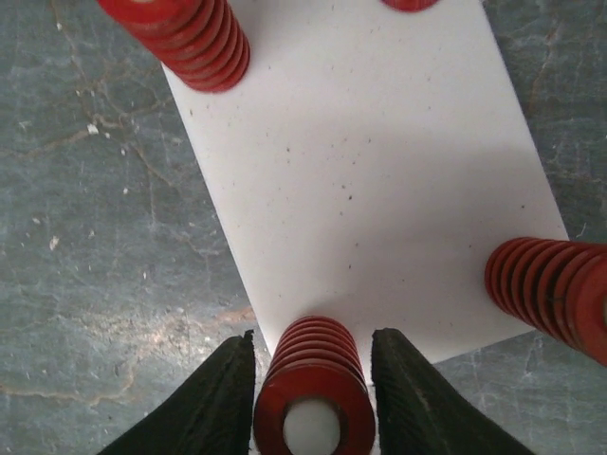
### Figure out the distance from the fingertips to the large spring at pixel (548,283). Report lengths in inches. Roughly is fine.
3

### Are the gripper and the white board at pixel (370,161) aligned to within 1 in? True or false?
False

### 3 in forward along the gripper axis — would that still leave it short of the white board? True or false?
False

